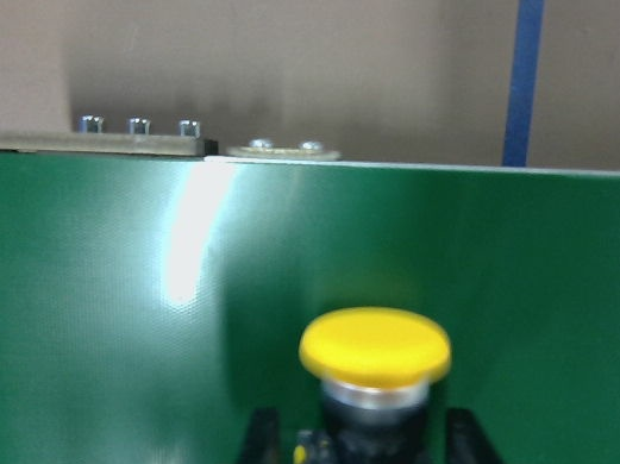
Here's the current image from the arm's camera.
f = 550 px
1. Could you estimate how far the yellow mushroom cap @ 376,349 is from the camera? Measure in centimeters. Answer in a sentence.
Measured from the camera, the yellow mushroom cap @ 376,349 is 14.5 centimeters away.
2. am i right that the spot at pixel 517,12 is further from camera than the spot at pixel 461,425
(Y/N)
Y
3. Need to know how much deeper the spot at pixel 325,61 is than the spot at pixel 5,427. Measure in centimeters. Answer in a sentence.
The range offset of the spot at pixel 325,61 beyond the spot at pixel 5,427 is 4.8 centimeters.
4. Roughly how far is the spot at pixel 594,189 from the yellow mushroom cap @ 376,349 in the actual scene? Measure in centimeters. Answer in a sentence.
The spot at pixel 594,189 and the yellow mushroom cap @ 376,349 sit about 7.9 centimeters from each other.
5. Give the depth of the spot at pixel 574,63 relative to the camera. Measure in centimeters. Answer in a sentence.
By my estimate, the spot at pixel 574,63 is 21.9 centimeters from the camera.
